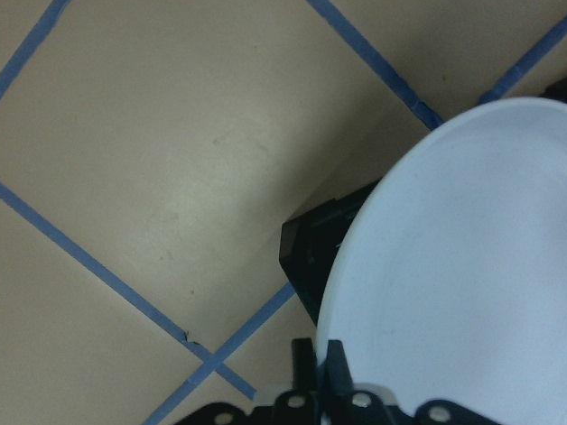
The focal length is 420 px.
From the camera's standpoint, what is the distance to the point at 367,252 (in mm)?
173

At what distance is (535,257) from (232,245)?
181mm

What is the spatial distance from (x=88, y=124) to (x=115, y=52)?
1.92 inches

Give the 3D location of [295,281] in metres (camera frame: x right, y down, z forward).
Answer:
(0.007, 0.040, 0.238)

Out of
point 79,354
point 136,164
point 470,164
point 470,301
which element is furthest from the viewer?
point 79,354

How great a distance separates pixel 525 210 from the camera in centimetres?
19.0

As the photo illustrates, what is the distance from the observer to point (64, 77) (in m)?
0.266

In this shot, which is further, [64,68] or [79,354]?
[79,354]

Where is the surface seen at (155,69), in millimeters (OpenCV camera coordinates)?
(-80, -90, 264)

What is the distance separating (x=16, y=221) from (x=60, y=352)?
10.3 cm

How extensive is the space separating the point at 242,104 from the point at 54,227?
156 mm

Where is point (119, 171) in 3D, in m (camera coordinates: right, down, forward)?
(-0.110, -0.027, 0.280)

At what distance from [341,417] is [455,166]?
11.2 centimetres

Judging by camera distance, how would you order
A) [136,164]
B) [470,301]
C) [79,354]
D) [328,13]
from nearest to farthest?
[470,301], [328,13], [136,164], [79,354]

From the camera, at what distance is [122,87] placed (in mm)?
267

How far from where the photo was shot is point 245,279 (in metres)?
0.297

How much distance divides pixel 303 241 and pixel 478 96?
144mm

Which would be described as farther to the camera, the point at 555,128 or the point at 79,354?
the point at 79,354

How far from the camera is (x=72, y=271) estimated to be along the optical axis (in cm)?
29.8

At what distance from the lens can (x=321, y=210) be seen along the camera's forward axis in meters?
0.265

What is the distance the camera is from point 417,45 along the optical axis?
25.7 cm

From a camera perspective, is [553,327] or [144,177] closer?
[553,327]

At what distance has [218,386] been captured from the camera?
0.317 metres
